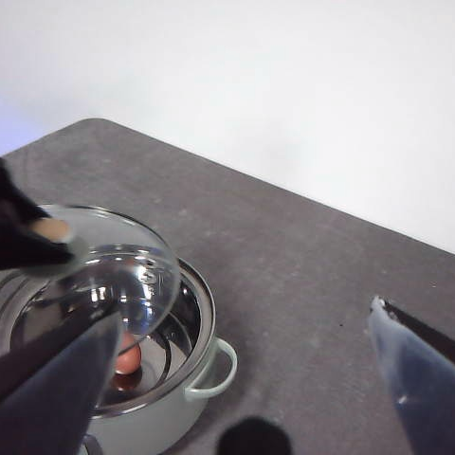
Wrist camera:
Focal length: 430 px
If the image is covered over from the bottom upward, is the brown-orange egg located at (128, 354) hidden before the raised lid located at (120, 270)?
yes
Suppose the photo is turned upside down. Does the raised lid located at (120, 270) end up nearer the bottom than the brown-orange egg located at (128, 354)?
yes
